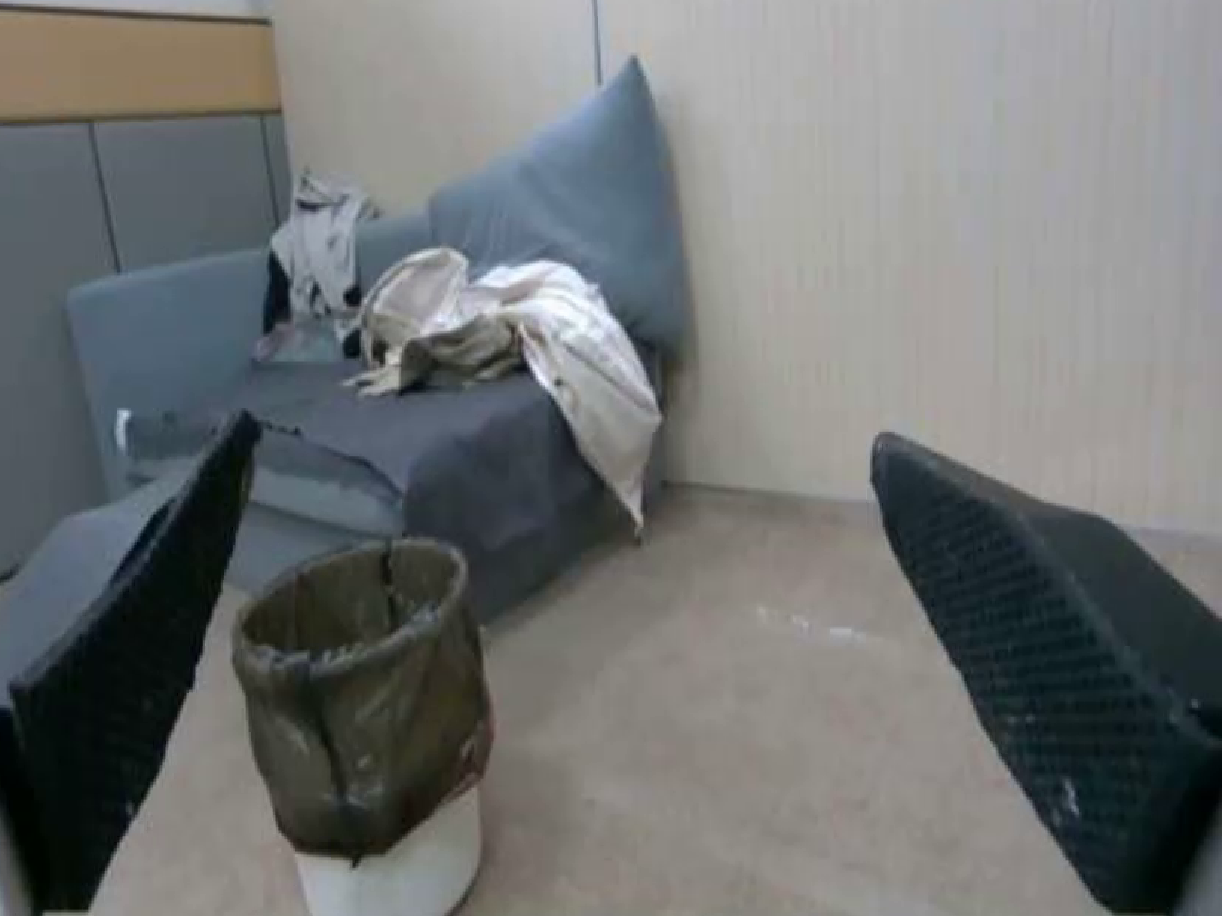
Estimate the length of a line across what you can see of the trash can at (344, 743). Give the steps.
Real size: about 22.4 cm
Opposite edges: (254, 760), (490, 716)
Apparent size = sqrt((490 - 254)^2 + (760 - 716)^2) = 240 px
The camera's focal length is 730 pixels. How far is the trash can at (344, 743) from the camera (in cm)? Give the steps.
Distance = focal length * real size / apparent size = 730 * 22.4 / 240 = 68.1 cm
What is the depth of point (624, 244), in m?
1.465
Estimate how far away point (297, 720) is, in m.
0.638
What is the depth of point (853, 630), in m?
1.054
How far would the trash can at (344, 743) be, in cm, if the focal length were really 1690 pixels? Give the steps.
Distance = focal length * real size / apparent size = 1690 * 22.4 / 240 = 157.7 cm
